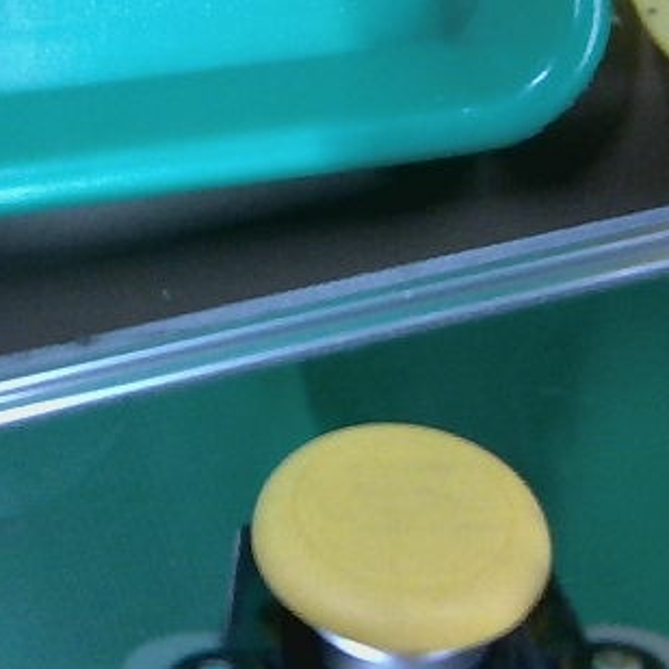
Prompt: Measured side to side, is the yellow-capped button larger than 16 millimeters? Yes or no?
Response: Yes.

